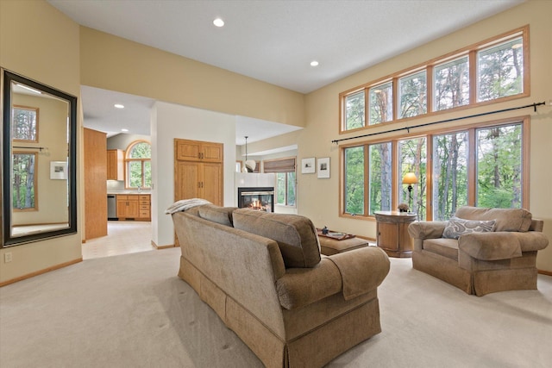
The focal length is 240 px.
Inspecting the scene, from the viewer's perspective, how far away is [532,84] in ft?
10.3

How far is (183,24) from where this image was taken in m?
3.56

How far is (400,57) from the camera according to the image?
448cm

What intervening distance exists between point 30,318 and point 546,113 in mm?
5940

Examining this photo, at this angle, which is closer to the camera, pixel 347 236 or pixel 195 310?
pixel 195 310

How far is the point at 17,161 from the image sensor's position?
2.99 m

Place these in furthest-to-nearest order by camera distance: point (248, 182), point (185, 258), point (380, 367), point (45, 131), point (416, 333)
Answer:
point (248, 182) > point (45, 131) > point (185, 258) > point (416, 333) > point (380, 367)

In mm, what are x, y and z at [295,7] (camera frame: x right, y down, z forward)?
(258, -2347, 3223)

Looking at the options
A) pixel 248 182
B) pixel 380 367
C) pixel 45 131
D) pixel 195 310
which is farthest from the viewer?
pixel 248 182

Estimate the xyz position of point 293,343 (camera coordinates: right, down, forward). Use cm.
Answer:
(10, 89, 135)

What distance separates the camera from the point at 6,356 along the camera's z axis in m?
1.60

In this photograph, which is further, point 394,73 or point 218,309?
point 394,73

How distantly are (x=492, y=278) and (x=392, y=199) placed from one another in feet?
7.77

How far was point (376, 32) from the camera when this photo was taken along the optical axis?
12.3ft

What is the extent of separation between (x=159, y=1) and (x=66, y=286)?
361 cm

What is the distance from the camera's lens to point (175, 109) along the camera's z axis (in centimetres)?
449

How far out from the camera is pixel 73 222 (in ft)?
11.7

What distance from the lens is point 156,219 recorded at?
435 cm

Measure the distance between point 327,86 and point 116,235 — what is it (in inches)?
237

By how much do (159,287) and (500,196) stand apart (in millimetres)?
4644

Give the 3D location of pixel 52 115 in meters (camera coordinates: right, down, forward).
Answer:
(-3.11, -0.95, 3.37)

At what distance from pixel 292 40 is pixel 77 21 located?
10.5 ft

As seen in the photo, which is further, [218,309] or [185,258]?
[185,258]
